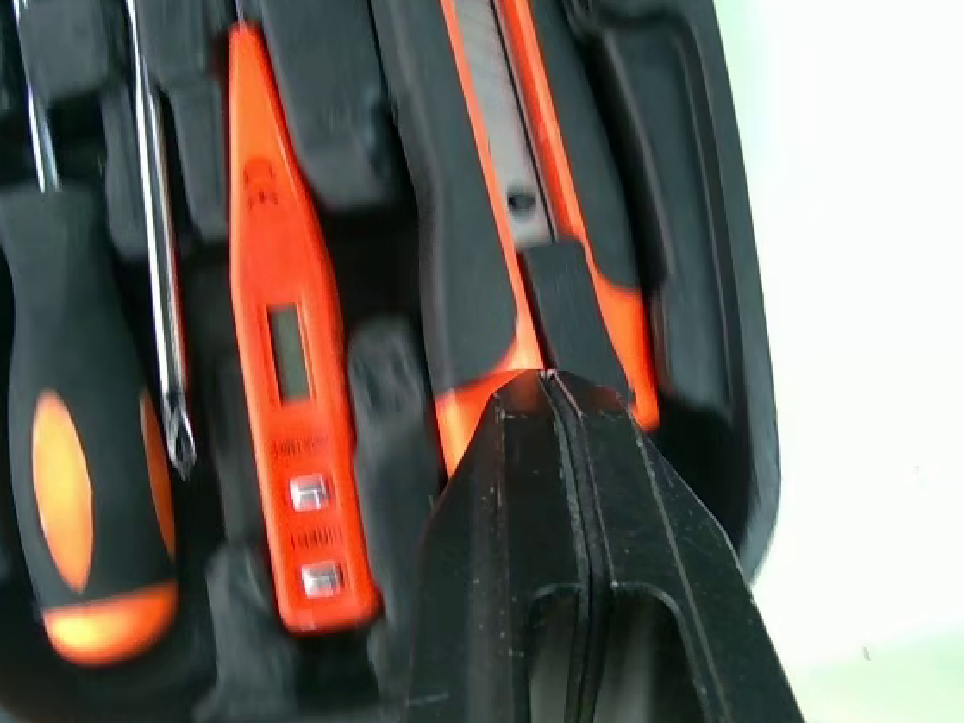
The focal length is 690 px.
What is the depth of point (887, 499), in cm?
11.6
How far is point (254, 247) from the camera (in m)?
0.111
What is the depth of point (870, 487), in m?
0.117
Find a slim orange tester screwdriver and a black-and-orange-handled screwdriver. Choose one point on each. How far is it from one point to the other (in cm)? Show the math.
Slim orange tester screwdriver: pixel (283, 377), depth ≈ 10.9 cm
Black-and-orange-handled screwdriver: pixel (73, 463), depth ≈ 10.5 cm
Offset across the image ≈ 3.4 cm
Depth offset = 10.9 − 10.5 = 0.4 cm
Total distance = √(offset across the image² + depth offset²) = √(3.4² + 0.4²) = 3.4 cm
